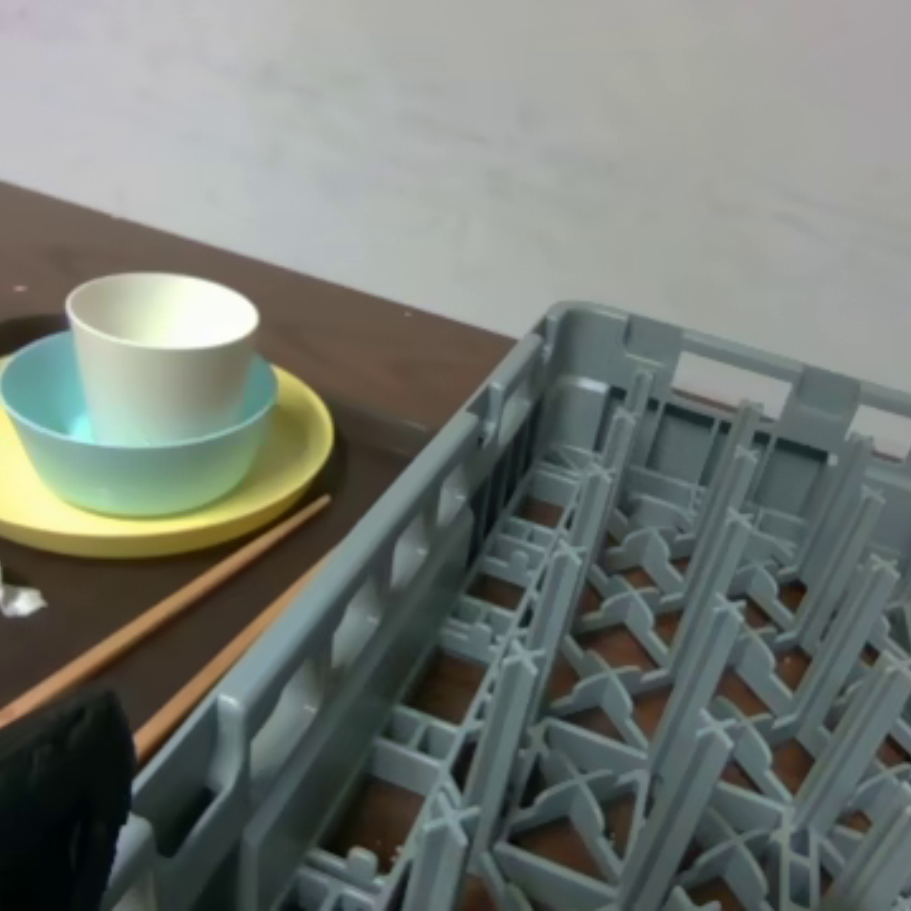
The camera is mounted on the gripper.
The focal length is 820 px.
Should a hand pushing the chopstick at pixel [97, 659] toward the gripper rest on its left side, camera's view?
Yes.

If I nudge the chopstick at pixel [97, 659] horizontally to decrease its separation from the gripper, does it move left or right?
Right.

Which side border of the image, left or right, has less space between it and the light blue bowl at pixel [153, 479]?
Left.

